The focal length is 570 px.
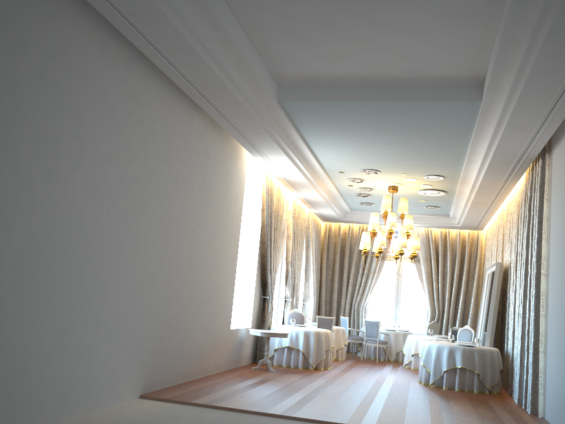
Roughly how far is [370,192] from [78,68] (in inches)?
386

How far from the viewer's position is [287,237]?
14.7 meters

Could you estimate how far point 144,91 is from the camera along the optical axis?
23.6 ft

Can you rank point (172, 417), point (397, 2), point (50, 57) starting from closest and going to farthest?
point (50, 57)
point (397, 2)
point (172, 417)

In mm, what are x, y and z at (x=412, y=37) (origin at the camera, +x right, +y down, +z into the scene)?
(1519, -2039, 6744)

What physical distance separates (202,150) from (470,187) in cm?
632

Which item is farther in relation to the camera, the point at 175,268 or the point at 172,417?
the point at 175,268

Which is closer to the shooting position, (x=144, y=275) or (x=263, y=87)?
(x=144, y=275)

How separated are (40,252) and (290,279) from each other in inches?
386

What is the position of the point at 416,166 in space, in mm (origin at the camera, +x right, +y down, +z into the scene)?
(2702, -925, 11583)

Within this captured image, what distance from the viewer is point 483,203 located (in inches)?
527

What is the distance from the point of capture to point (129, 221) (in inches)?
274

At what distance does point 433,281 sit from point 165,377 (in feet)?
37.0

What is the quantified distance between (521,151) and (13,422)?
7866 millimetres

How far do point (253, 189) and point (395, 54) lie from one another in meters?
6.02

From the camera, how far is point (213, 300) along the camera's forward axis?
9915 millimetres

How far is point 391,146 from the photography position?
10.4 metres

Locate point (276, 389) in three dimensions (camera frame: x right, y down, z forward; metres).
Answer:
(-0.09, 2.80, 8.99)

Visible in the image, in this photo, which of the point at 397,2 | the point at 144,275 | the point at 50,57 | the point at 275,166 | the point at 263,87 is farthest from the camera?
the point at 275,166

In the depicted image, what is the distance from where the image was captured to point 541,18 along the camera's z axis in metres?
5.22

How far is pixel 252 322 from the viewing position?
12.3 m

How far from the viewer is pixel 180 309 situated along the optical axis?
8.56 metres

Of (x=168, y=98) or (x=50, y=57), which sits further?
(x=168, y=98)
